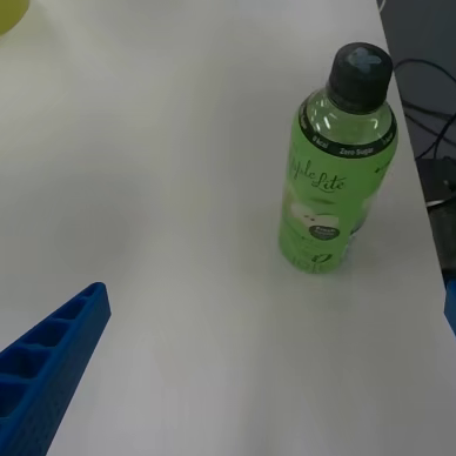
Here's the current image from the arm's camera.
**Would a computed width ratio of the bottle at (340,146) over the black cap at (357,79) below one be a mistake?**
yes

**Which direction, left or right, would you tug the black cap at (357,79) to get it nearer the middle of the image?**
left

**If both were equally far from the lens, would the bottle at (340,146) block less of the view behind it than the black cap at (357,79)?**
no

